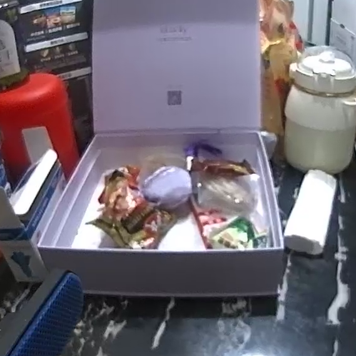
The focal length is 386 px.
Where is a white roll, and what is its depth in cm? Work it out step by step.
Pixel: (310, 212)
Endpoints: (292, 208), (331, 216)
Size in pixels = sqrt((331 - 292)**2 + (216 - 208)**2) = 40 px
Actual size ~ 4.5 cm
Depth = focal length * actual size / size in pixels = 386 * 4.5 / 40 = 43.4 cm
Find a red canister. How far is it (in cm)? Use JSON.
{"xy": [30, 122], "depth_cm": 38.2}
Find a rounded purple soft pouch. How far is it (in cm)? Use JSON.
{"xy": [164, 184], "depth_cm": 42.3}
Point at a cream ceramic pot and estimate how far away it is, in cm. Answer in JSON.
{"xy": [323, 122], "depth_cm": 45.9}
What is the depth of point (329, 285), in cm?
34.9
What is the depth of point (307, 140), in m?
0.48
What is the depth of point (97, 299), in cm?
33.3
